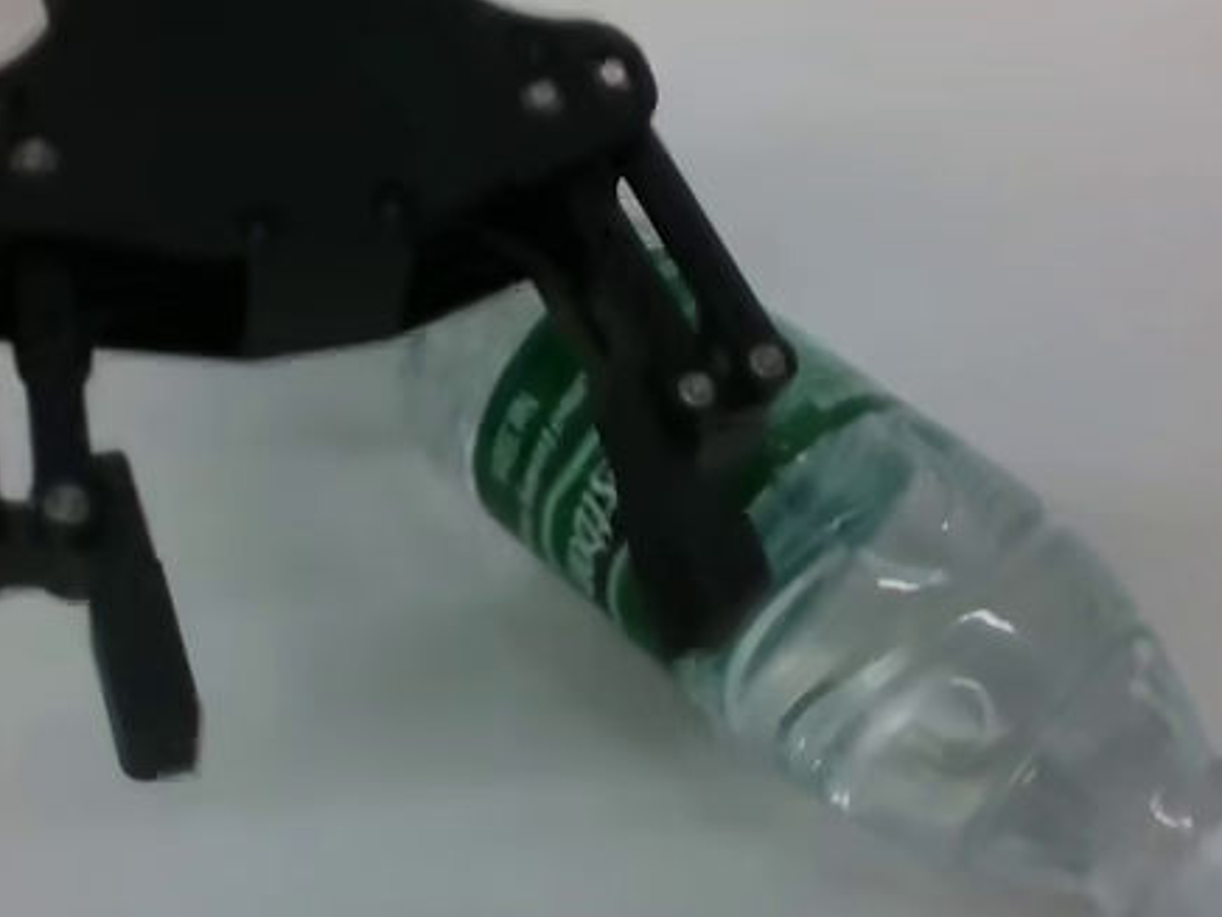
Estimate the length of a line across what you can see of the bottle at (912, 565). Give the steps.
Real size: about 5.7 cm
Edges: (775, 761), (986, 460)
Size in pixels = sqrt((986 - 775)^2 + (761 - 460)^2) = 368 px
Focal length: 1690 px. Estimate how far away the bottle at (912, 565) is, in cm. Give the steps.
Distance = focal length * real size / size in pixels = 1690 * 5.7 / 368 = 26.2 cm
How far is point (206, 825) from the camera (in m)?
0.29
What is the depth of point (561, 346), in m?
0.28
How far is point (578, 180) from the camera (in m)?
0.20
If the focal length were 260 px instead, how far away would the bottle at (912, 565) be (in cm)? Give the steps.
Distance = focal length * real size / size in pixels = 260 * 5.7 / 368 = 4.0 cm
